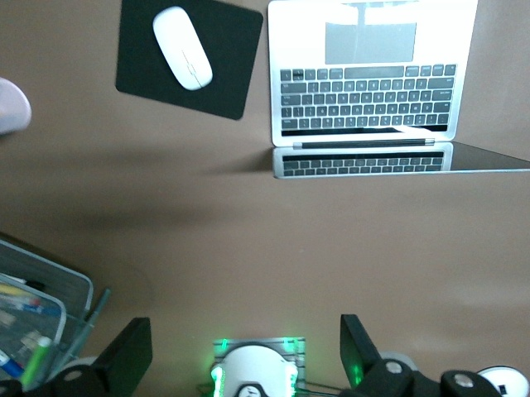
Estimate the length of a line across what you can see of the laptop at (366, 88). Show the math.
True span ≈ 30.2 cm
Edges: (271, 88), (462, 88)
Span in the image = 462 - 271 = 191 px
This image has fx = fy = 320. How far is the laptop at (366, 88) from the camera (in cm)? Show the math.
Distance from the camera = focal length * true span / span in the image = 320 * 30.2 / 191 = 50.6 cm
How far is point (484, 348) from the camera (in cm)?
69.4
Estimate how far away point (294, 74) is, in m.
0.49
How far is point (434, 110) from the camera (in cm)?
51.2
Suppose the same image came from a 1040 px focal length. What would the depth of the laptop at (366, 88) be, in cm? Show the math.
Distance from the camera = focal length * true span / span in the image = 1040 * 30.2 / 191 = 164.4 cm
